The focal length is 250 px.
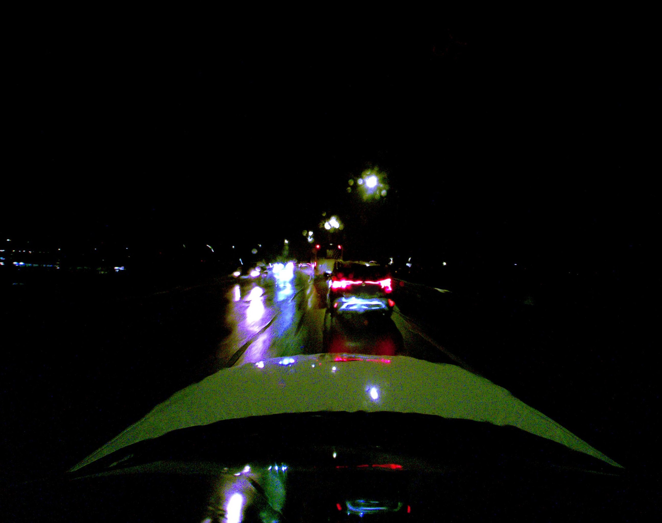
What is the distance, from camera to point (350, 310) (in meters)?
5.70

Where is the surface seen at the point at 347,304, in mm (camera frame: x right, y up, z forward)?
(273, -1009, 5758)

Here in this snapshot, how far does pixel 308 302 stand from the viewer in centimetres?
916

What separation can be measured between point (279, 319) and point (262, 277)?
1305 centimetres

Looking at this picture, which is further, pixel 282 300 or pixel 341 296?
pixel 282 300

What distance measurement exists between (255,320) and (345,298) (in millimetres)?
2465

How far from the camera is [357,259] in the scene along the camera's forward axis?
614 centimetres

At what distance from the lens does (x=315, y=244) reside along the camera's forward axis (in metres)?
21.1

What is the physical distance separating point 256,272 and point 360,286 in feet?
46.7

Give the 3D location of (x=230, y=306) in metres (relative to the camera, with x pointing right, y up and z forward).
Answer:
(-3.55, -1.56, 8.39)

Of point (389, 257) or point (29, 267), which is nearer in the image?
point (389, 257)

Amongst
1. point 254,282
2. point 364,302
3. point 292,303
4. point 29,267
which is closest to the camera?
point 364,302

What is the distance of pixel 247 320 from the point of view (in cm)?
655

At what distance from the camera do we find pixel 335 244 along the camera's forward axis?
21119 mm

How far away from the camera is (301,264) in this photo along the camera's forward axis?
5480 cm

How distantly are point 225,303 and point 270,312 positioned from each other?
2.72 metres

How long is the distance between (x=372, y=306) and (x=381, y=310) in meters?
0.27

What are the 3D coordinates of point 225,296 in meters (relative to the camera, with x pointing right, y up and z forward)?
(-4.87, -1.57, 10.91)

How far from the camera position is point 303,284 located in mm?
16834

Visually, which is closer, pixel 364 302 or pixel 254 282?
pixel 364 302

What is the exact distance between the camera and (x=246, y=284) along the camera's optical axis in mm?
18126

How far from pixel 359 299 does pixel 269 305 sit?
13.4 feet

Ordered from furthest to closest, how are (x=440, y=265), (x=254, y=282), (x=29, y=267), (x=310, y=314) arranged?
(x=440, y=265) > (x=254, y=282) > (x=29, y=267) > (x=310, y=314)
